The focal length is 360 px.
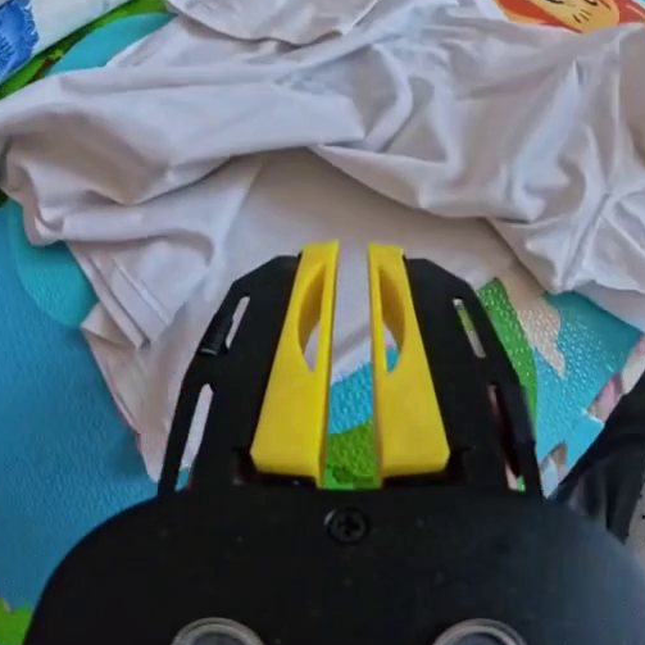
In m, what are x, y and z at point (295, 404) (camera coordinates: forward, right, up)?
(0.077, -0.006, -0.017)

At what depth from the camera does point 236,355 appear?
85 millimetres

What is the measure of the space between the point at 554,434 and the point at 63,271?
0.41 m

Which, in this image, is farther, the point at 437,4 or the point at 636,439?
the point at 636,439

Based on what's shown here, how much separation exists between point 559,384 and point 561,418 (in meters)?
0.03

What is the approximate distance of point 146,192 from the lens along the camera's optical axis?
235mm

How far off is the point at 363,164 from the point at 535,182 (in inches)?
5.33

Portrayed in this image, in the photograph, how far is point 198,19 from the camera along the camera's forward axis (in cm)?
27.0

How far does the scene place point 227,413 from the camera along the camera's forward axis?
7.5 centimetres

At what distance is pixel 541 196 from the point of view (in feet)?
0.76

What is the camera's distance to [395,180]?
0.764 ft

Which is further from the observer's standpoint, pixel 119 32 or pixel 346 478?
pixel 119 32

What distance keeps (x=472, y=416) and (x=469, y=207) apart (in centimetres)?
20.7

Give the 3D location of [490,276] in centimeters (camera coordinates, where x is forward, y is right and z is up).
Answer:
(25.5, 12.8, 3.2)

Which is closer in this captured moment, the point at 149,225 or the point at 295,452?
the point at 295,452

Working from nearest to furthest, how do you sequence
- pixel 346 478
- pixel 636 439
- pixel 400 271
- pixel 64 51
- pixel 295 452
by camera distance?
pixel 295 452 < pixel 400 271 < pixel 346 478 < pixel 64 51 < pixel 636 439

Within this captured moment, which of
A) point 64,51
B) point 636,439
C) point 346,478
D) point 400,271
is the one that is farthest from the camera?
point 636,439

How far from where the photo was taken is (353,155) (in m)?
0.23

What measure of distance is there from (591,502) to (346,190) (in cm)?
59.3

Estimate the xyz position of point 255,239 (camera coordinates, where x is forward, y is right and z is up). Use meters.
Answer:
(0.251, -0.048, 0.058)

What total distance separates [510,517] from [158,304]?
9.51 inches

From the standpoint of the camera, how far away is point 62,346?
0.24 metres

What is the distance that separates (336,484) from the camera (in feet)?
0.75
